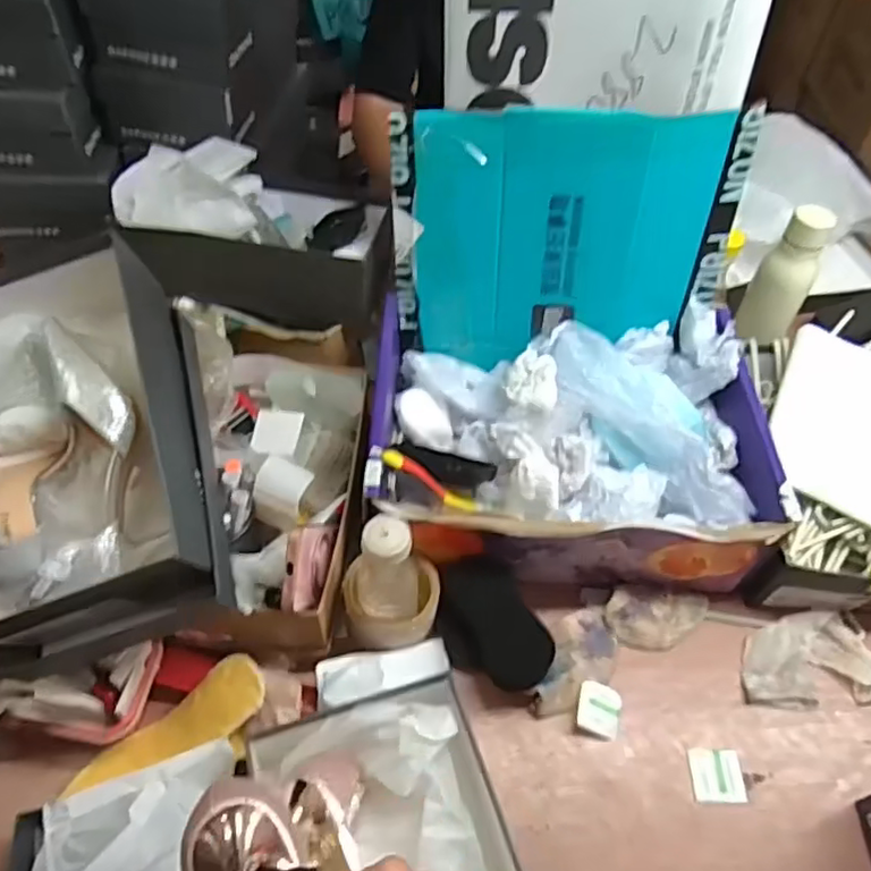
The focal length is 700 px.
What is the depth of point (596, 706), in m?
0.664
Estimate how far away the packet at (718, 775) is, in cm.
64.4
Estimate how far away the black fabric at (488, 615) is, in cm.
67.5
